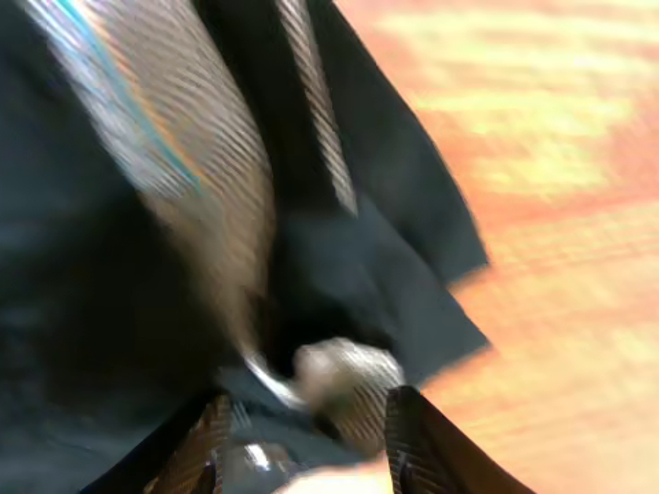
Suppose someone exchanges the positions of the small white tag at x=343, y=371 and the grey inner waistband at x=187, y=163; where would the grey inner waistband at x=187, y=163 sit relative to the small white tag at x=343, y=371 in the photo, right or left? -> right
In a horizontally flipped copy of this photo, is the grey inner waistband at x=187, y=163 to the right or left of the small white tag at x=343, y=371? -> right
